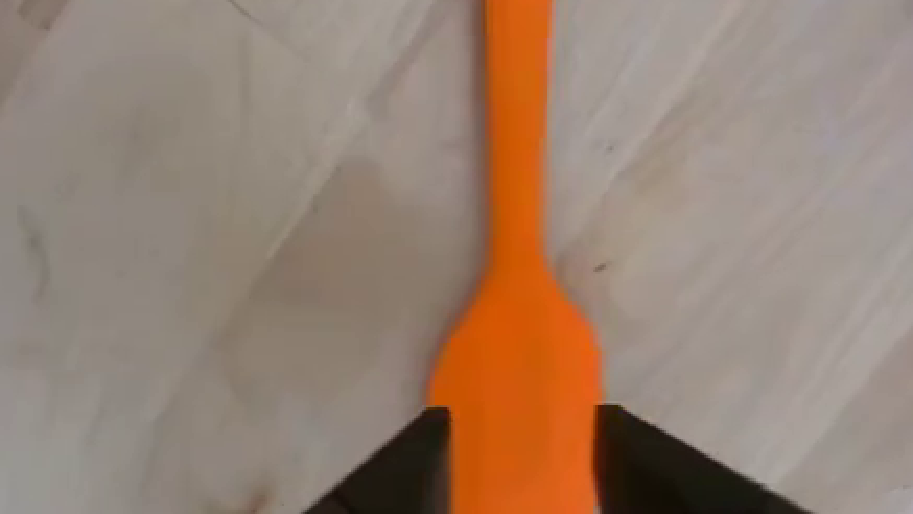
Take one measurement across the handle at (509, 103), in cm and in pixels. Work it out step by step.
True size ≈ 1.1 cm
Edge pixels: (487, 103), (546, 103)
Size in the image = 546 - 487 = 59 px
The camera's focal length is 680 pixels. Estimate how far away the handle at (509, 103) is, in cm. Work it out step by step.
Depth = focal length · true size / size in the image = 680 · 1.1 / 59 = 12.7 cm
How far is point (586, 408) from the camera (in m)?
0.142
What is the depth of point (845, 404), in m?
0.179
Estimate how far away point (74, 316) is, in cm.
11.8
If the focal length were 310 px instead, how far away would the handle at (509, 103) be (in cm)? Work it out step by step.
Depth = focal length · true size / size in the image = 310 · 1.1 / 59 = 5.8 cm
